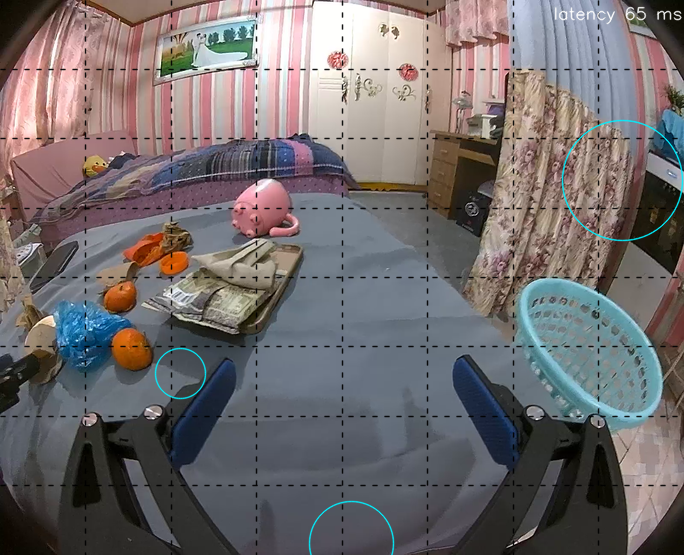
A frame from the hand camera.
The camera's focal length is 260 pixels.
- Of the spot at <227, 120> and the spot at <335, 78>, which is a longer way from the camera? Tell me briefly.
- That would be the spot at <227, 120>.
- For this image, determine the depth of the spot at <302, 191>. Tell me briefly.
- 4.0 ft or so.
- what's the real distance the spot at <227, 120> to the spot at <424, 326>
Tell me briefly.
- Roughly 10.6 ft.
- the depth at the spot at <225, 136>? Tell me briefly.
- The camera is 8.3 ft from the spot at <225, 136>.
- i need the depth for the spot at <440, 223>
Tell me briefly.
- Approximately 6.4 ft.
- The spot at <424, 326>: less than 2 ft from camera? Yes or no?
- yes
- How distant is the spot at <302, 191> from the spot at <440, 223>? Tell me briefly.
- My estimate is 4.0 ft.
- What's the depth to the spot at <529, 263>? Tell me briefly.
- About 2.6 ft from the camera.
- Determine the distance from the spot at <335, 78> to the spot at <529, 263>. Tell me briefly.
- It's about 7.7 ft.
